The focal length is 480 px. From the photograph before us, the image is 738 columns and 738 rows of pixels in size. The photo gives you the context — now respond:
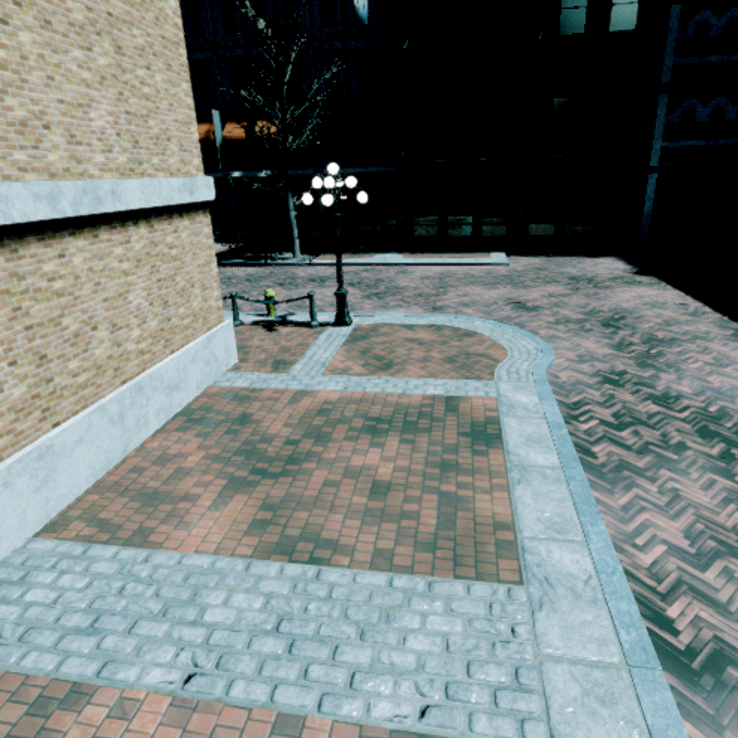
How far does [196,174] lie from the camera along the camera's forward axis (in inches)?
316

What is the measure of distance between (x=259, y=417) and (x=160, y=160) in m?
4.15

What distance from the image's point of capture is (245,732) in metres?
3.40

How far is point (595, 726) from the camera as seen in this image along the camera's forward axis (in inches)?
128

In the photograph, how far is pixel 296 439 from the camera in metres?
6.81

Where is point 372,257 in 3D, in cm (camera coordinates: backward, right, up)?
(-2033, 18, 486)

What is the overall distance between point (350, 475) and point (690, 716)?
370 centimetres

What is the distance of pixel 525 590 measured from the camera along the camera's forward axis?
4.26m

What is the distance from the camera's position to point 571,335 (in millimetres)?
10604

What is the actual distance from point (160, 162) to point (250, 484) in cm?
495

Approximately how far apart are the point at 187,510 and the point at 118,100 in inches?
208

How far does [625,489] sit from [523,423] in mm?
1586

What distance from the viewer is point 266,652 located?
12.8ft

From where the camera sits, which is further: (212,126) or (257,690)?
(212,126)

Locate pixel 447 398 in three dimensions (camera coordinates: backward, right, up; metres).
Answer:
(-7.77, 1.28, -0.45)

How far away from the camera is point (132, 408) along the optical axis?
22.0 feet

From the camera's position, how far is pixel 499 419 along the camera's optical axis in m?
7.06

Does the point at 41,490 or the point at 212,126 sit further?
the point at 212,126

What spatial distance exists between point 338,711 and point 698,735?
2.41m

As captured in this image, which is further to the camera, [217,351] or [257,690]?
[217,351]

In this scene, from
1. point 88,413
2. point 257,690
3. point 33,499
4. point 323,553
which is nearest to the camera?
point 257,690

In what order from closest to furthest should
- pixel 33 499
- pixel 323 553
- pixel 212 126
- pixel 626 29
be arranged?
pixel 323 553 → pixel 33 499 → pixel 626 29 → pixel 212 126

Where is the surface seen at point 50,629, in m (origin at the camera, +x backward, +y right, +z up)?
(-4.20, -2.61, -2.12)
